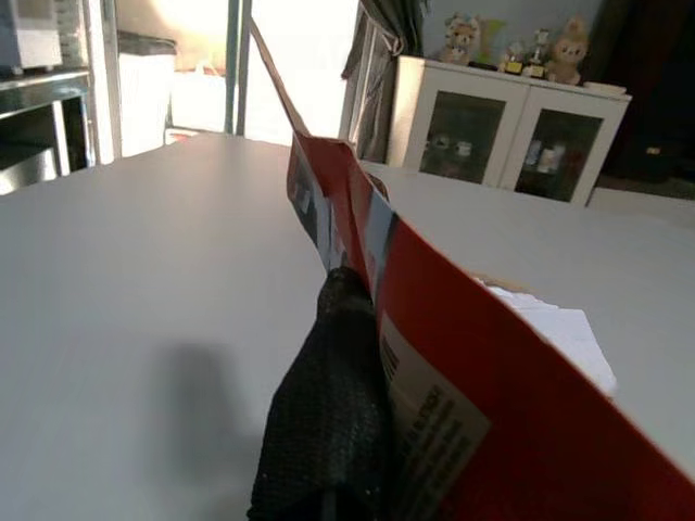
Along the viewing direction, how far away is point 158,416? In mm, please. 198
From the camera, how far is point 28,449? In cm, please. 17.5
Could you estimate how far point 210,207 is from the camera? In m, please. 0.433
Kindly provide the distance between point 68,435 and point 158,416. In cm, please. 3.4
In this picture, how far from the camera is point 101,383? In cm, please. 21.1
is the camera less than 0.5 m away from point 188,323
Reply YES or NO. YES
